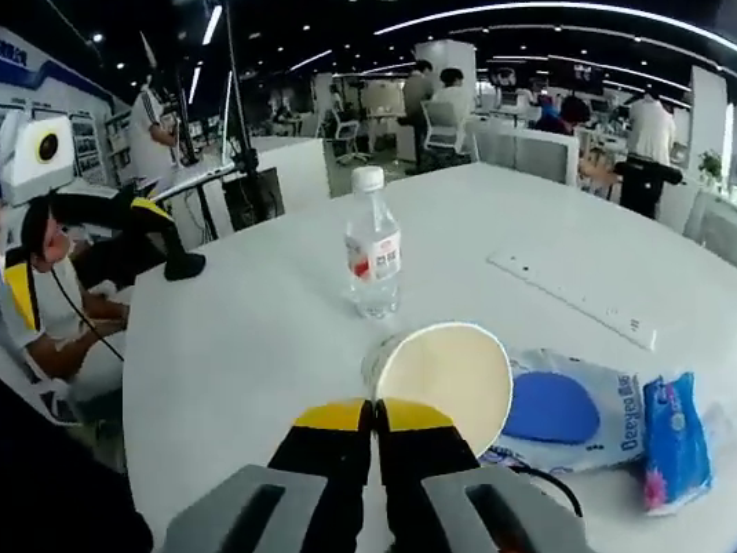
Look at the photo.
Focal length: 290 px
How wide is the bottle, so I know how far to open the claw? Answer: Roughly 5.9 cm.
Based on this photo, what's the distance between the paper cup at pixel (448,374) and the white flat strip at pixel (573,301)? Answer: Roughly 34.0 cm.
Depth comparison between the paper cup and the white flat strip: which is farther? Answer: The white flat strip.
